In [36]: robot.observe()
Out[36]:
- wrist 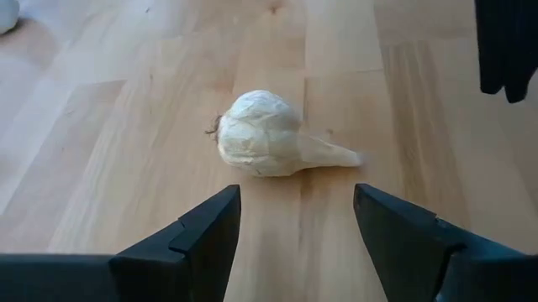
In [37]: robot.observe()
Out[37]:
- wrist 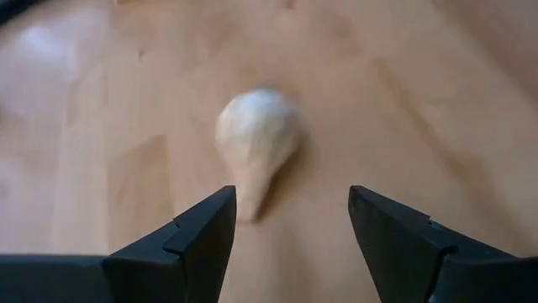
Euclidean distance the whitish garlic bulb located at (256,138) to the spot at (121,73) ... 0.178 metres
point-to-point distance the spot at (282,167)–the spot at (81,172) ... 0.157 metres
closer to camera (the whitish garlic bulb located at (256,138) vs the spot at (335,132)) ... the whitish garlic bulb located at (256,138)
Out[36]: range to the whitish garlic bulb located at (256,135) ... 0.117 metres
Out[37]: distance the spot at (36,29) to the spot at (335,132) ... 0.399 metres
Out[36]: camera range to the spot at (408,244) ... 0.070 metres
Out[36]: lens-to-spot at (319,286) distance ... 0.110 metres
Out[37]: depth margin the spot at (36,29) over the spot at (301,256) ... 0.204 metres
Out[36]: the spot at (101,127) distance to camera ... 0.189 metres
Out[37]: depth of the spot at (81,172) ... 0.202 metres
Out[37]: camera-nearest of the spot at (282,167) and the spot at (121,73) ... the spot at (282,167)
